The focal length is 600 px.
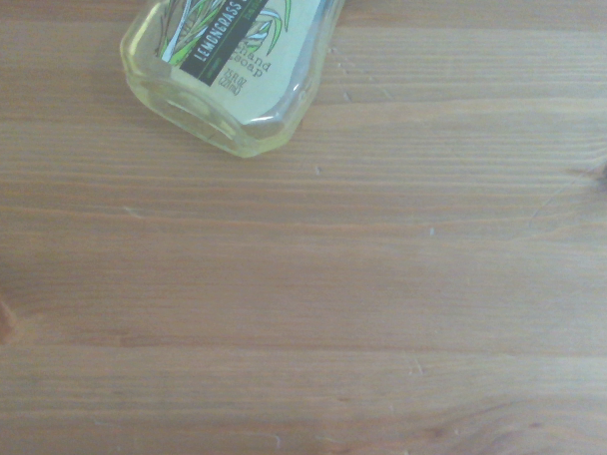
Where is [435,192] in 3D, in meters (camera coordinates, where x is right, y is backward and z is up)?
(0.055, -0.252, 0.015)

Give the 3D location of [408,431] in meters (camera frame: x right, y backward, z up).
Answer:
(0.041, -0.234, -0.079)

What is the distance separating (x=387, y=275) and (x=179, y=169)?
97mm

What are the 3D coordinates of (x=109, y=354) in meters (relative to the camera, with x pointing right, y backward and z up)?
(-0.077, -0.238, -0.050)

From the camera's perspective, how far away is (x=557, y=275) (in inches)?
9.68

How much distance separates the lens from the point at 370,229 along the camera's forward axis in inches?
9.78

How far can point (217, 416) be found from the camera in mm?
234

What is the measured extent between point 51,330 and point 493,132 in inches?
7.79

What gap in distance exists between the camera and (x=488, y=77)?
0.261 meters

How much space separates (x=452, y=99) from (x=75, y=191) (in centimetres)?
16.3

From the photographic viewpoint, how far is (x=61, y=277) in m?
0.243

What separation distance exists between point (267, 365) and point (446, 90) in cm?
13.8

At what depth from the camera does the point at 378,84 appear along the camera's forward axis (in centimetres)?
26.0

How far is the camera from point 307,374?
237 millimetres

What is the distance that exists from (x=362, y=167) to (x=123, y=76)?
0.360 feet

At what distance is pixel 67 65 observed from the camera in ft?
0.855

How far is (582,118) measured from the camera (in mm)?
259

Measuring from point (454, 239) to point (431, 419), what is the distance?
0.236ft
